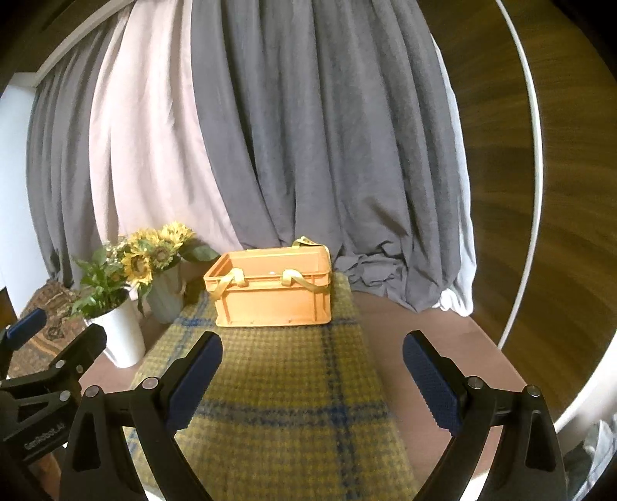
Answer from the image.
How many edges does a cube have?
A cube has 12 edges.
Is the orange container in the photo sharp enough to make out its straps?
Yes, the container is clear enough that its pale straps can be made out.
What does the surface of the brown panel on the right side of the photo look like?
It has a streaky wood-grain pattern in shades of brown.
Which of the spot at x=150, y=208 and the plaid cloth located at x=282, y=397 is at the front, depth-wise?
the plaid cloth located at x=282, y=397
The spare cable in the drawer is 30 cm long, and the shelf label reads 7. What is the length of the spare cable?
The spare cable is 30 cm long.
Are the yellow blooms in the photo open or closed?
Open
